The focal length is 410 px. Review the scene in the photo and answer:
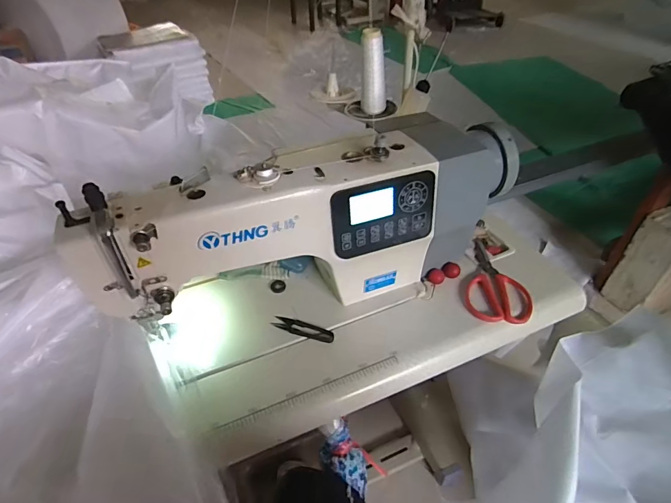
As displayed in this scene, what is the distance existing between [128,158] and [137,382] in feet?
2.030

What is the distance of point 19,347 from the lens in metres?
0.525

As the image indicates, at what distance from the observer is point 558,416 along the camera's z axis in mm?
629

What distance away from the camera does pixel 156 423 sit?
0.502 metres

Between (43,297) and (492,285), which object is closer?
(43,297)

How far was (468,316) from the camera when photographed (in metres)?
0.641

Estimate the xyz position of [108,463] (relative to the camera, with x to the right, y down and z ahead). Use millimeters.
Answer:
(-263, 245, 476)

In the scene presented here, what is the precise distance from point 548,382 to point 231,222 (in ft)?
1.859

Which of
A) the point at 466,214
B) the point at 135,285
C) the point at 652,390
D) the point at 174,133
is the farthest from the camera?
the point at 174,133

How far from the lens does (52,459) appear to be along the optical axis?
18.49 inches

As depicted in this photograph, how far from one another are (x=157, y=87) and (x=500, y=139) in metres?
0.810

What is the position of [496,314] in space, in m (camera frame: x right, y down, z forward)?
(0.246, 0.096, 0.629)

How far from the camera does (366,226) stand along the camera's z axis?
1.792 ft

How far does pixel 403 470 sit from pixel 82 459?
0.925 metres

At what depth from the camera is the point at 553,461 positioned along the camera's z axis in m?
0.609

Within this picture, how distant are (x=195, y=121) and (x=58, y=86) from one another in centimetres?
44.1

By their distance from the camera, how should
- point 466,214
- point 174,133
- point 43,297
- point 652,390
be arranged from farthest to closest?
point 174,133
point 652,390
point 466,214
point 43,297

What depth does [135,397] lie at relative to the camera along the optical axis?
0.510 m

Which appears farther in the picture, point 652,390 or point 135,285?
point 652,390

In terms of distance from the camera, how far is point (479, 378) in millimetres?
911

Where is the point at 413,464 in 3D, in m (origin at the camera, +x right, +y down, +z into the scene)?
(0.219, 0.598, 1.156)

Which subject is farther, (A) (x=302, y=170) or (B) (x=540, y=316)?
(B) (x=540, y=316)
